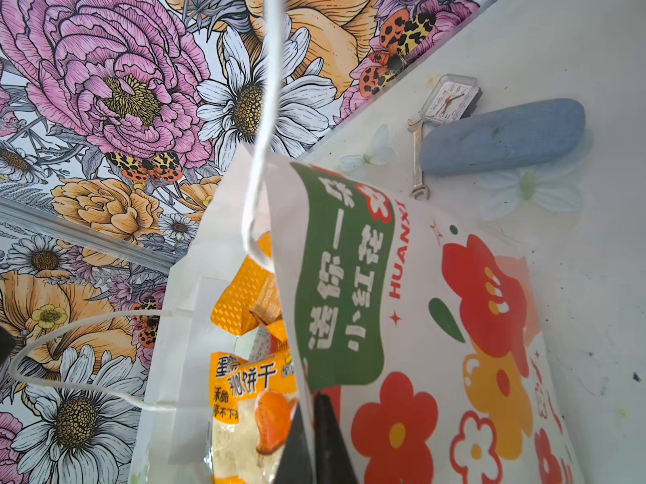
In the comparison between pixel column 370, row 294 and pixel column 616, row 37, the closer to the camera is pixel column 370, row 294.
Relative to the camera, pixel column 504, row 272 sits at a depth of 199 millimeters.
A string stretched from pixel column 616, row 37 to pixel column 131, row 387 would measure 1112 millimeters.
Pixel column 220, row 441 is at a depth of 141 millimeters.
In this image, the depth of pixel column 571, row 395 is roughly 225 millimeters.
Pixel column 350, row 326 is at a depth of 98 millimeters.
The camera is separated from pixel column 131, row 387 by 727 millimeters.
